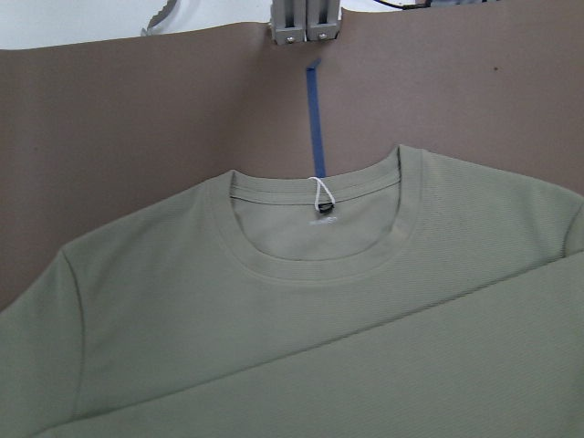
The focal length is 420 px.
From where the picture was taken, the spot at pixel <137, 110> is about 17 inches away.
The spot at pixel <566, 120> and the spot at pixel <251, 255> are 13 inches apart.
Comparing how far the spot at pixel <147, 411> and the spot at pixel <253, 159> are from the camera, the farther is the spot at pixel <253, 159>.
